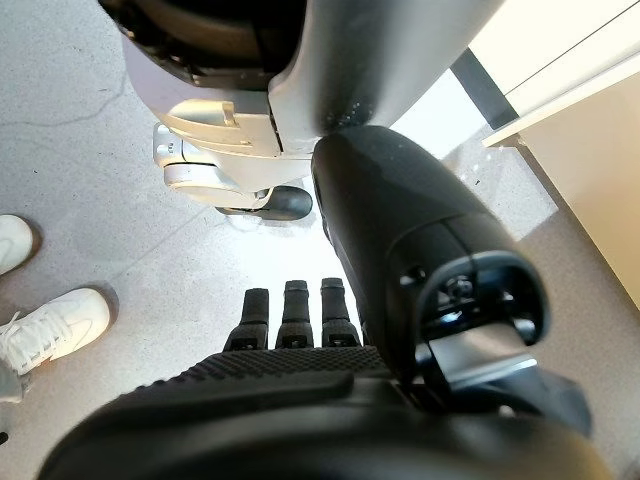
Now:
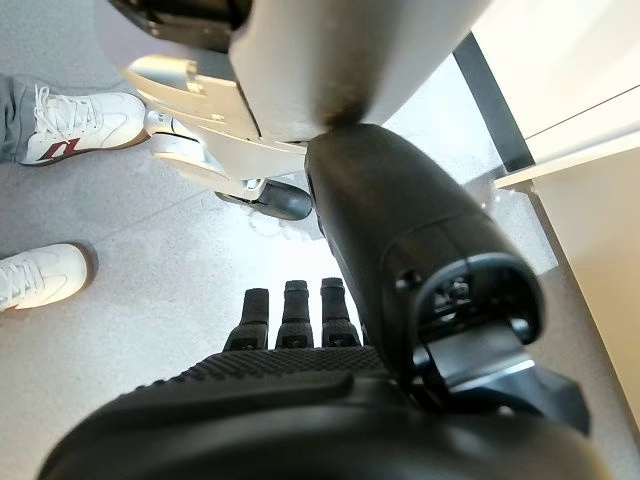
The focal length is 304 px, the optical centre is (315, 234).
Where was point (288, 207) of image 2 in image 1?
[289, 208]
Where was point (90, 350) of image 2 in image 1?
[130, 384]
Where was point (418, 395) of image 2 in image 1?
on the gripper
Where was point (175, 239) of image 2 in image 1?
[187, 261]
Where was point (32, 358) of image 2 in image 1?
[76, 403]
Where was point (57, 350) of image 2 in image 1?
[98, 390]
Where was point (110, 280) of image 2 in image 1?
[134, 313]
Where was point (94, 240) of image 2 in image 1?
[110, 278]
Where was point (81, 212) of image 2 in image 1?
[91, 254]
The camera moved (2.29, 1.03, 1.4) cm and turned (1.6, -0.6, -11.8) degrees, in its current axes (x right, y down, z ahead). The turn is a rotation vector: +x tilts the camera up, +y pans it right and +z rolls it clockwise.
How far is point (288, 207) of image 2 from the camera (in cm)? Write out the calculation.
Match in image 1: (289, 208)
Lens distortion: small
Corrected for the turn = (289, 208) rotated by (-1.6, 0.6, 11.8) degrees = (297, 212)
Parallax in x = 297 - 288 = 9 px, too small to triangulate
Depth by eye ≈ 71.8 cm
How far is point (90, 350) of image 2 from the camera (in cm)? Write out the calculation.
Match in image 1: (130, 384)
Lens distortion: small
Corrected for the turn = (130, 384) rotated by (-1.6, 0.6, 11.8) degrees = (104, 352)
Parallax in x = 104 - 90 = 14 px
Pixels from centre = 104 - 315 = -211 px
Depth = (focal length × move right - pixels from centre × move ahead) / parallax = (304 × 2.29 - (-211) × 1.4) / 14 = (696.16 - (-295.4)) / 14 = 991.56 / 14 = 70.8 cm
